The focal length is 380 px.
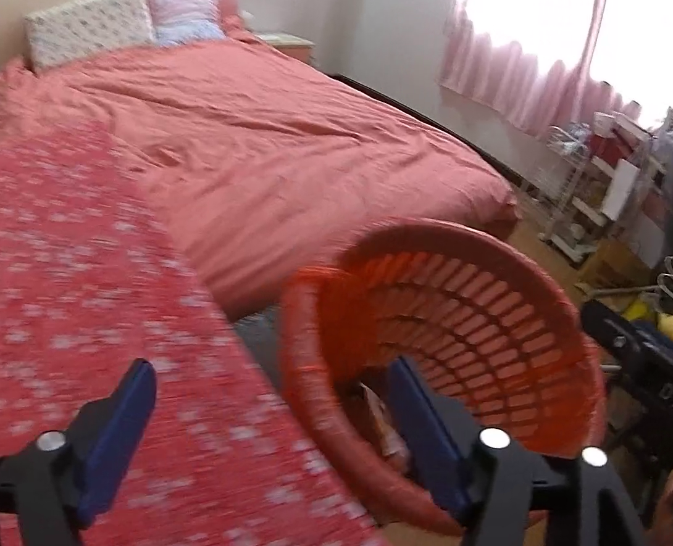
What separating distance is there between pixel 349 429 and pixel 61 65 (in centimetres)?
195.8

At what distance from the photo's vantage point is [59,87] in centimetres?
107.5

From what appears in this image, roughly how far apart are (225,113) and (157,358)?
1026 millimetres

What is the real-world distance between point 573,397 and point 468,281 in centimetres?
16.3

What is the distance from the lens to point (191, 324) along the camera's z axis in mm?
211

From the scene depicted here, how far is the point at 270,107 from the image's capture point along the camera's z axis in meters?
1.13

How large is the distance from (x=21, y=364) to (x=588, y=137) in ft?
6.74

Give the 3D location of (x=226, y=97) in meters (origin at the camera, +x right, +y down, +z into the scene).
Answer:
(-0.353, -0.597, 1.151)

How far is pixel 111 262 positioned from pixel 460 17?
100.30 inches

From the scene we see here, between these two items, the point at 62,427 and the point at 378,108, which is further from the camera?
the point at 378,108

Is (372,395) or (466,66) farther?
(466,66)

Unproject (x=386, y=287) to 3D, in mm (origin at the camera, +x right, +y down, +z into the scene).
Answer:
(51, 15, 384)

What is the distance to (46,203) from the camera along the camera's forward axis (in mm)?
255

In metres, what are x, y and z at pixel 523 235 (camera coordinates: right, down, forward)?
(0.978, -0.189, 1.800)

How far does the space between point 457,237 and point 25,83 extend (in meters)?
1.75

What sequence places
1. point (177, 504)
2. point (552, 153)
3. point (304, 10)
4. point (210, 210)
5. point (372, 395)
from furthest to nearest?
point (304, 10) → point (552, 153) → point (210, 210) → point (372, 395) → point (177, 504)

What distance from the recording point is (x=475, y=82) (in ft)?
6.92

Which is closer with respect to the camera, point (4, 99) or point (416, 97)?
point (4, 99)

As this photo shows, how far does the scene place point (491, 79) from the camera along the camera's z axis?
6.586 feet

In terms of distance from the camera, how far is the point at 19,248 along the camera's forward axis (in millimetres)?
214

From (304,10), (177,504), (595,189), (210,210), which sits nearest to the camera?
(177,504)

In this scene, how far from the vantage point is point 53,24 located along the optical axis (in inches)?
45.02

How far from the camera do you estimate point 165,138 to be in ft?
2.83
